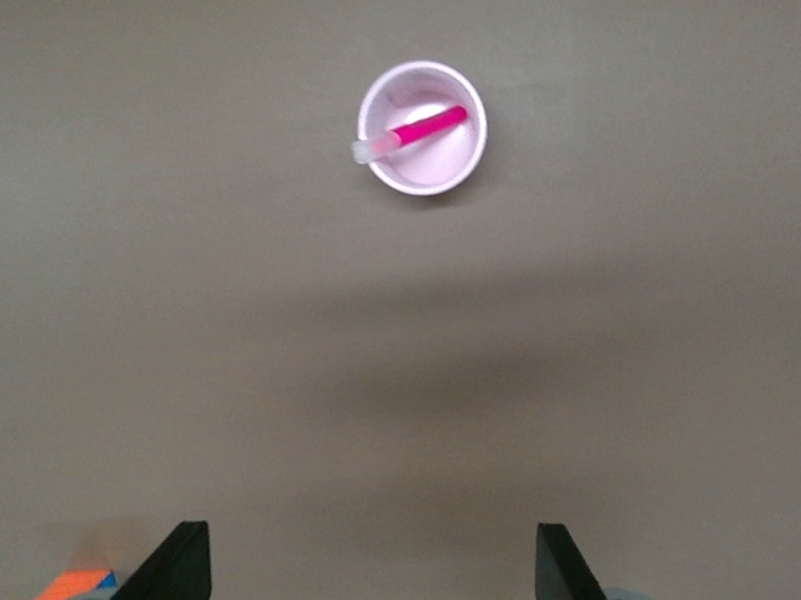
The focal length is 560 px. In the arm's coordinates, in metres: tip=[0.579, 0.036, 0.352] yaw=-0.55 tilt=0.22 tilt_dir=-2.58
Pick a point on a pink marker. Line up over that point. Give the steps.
Pink marker: pixel (369, 149)
Spot straight below the gripper: (437, 284)
Gap right in the image ≈ -0.043 m
Gap up in the image ≈ 0.117 m
Image right, in the arm's axes = (cos(yaw), sin(yaw)) = (cos(-0.55), sin(-0.55)) = (0.853, -0.523)
Image up, in the arm's axes = (-sin(yaw), cos(yaw)) = (0.523, 0.853)
Move = gap right × image right + gap up × image up = -0.043 × (0.853, -0.523) + 0.117 × (0.523, 0.853) = (0.025, 0.122) m
Target = tip + move = (0.579, 0.036) + (0.025, 0.122) = (0.604, 0.158) m
Length of the move = √(0.025² + 0.122²) = 0.125 m
Already lined up (within 0.02 m)? 0.125 ≥ 0.02, so no
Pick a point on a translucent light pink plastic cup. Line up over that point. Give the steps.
Translucent light pink plastic cup: pixel (416, 90)
Spot straight below the gripper: (437, 284)
Gap right in the image ≈ -0.014 m
Gap up in the image ≈ 0.162 m
Image right, in the arm's axes = (cos(yaw), sin(yaw)) = (cos(-0.55), sin(-0.55)) = (0.853, -0.523)
Image up, in the arm's axes = (-sin(yaw), cos(yaw)) = (0.523, 0.853)
Move = gap right × image right + gap up × image up = -0.014 × (0.853, -0.523) + 0.162 × (0.523, 0.853) = (0.073, 0.146) m
Target = tip + move = (0.579, 0.036) + (0.073, 0.146) = (0.652, 0.182) m
Length of the move = √(0.073² + 0.146²) = 0.163 m
Already lined up (within 0.02 m)? 0.163 ≥ 0.02, so no
